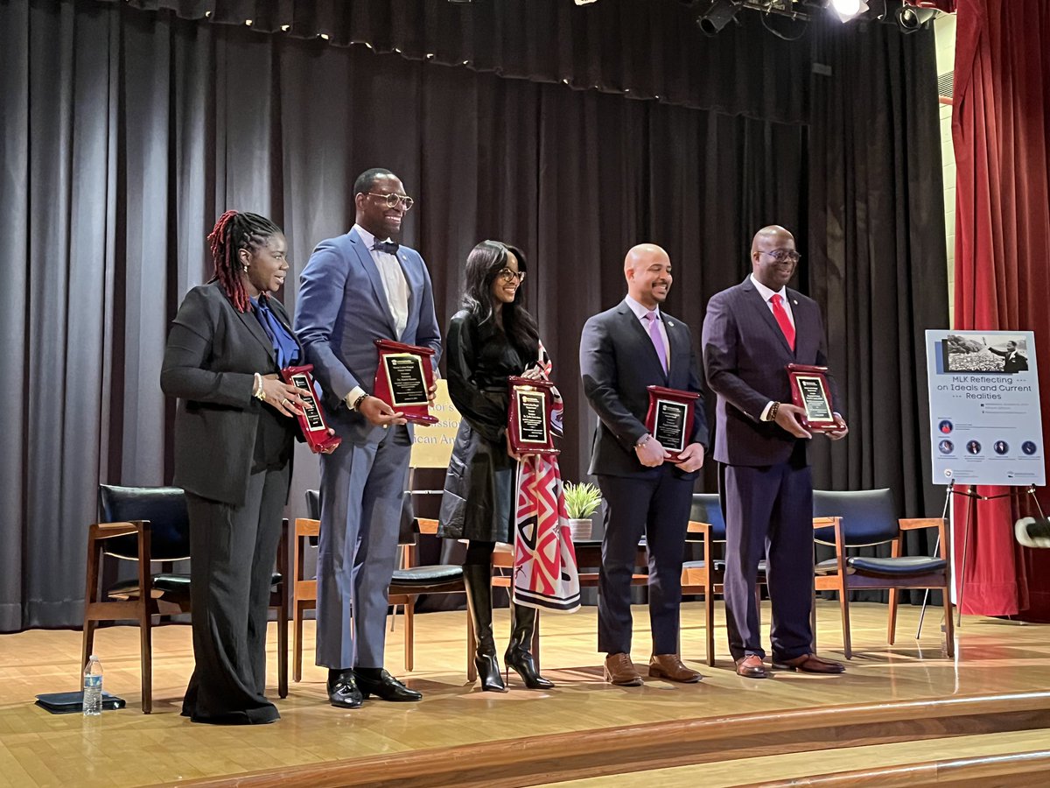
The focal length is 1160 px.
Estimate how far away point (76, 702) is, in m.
3.692
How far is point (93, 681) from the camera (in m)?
3.574
